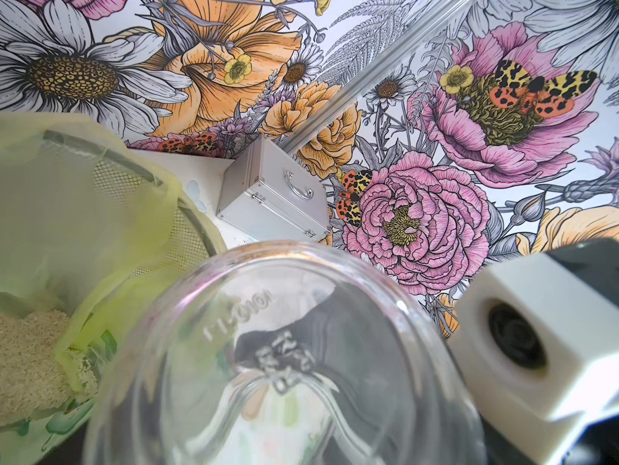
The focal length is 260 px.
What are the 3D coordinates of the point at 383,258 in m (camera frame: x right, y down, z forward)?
(0.207, 0.067, 0.765)

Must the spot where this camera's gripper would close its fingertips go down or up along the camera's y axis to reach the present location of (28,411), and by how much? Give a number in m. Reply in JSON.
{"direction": "down", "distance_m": 0.129}

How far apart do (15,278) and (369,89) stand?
2.559 feet

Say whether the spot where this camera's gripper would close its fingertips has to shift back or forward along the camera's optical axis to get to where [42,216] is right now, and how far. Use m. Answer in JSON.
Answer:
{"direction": "forward", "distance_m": 0.098}

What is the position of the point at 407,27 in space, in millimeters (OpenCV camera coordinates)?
(232, -459, 632)

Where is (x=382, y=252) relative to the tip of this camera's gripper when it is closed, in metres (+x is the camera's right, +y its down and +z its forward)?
(0.210, 0.005, 0.670)

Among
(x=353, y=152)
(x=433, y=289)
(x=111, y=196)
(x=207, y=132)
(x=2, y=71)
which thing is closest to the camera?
(x=111, y=196)

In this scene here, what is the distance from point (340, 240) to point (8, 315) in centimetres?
70.3

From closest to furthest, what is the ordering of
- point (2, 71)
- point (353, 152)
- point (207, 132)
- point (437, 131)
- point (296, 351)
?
point (296, 351) < point (2, 71) < point (207, 132) < point (437, 131) < point (353, 152)

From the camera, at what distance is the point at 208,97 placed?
502 millimetres

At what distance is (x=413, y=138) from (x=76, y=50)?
27.09 inches

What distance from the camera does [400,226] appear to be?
0.733m

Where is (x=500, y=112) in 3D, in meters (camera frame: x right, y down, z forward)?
(0.418, -0.249, 0.607)

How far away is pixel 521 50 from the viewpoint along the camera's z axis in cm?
57.7

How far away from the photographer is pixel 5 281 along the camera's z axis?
200 millimetres

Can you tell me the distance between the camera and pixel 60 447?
5.8cm

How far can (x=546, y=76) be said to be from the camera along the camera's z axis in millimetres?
567

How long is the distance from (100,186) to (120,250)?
6.4cm

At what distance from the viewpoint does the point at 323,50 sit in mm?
553

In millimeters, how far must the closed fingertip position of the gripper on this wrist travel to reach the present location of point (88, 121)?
224

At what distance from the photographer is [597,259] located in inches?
3.32

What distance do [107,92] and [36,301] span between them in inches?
12.19

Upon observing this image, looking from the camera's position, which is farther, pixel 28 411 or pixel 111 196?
pixel 28 411

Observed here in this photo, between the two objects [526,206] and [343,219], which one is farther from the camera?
[343,219]

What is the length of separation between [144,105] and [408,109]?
0.611 metres

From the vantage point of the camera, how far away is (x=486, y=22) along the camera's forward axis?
0.597 m

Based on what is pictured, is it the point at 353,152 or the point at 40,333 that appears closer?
the point at 40,333
